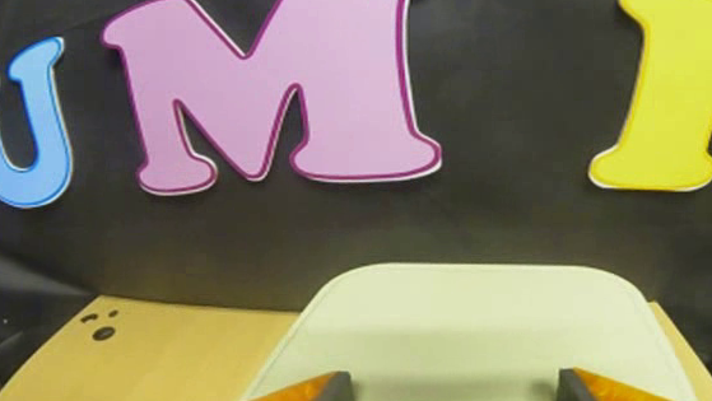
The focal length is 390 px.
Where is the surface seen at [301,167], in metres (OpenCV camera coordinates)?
(-0.063, -0.043, 0.433)

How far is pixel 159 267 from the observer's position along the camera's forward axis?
60.3cm

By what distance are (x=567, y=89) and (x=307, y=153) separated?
28.0 cm

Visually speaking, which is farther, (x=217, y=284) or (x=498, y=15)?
(x=217, y=284)

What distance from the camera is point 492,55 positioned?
0.327m

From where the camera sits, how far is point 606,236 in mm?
406

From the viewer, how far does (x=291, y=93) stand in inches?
15.15

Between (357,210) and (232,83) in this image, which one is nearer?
(232,83)

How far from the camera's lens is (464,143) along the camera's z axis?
1.261 ft

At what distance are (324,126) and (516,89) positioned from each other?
19.8cm

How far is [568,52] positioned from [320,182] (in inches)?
12.12

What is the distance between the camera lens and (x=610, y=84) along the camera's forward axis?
0.308 meters

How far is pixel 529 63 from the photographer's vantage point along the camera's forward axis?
0.322 meters

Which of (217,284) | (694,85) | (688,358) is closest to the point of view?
(694,85)

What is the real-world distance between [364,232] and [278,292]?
0.204 meters

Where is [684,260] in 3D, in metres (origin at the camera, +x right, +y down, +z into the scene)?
(0.457, 0.081, 0.389)

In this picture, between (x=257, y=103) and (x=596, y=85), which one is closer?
(x=596, y=85)

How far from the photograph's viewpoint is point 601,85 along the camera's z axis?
0.311 meters

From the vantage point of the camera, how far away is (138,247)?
582 mm

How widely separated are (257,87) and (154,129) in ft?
0.550

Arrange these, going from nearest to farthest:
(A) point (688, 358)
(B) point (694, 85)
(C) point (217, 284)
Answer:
(B) point (694, 85), (A) point (688, 358), (C) point (217, 284)

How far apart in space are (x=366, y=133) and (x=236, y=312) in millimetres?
498

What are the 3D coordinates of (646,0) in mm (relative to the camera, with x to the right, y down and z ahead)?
(255, -248, 240)
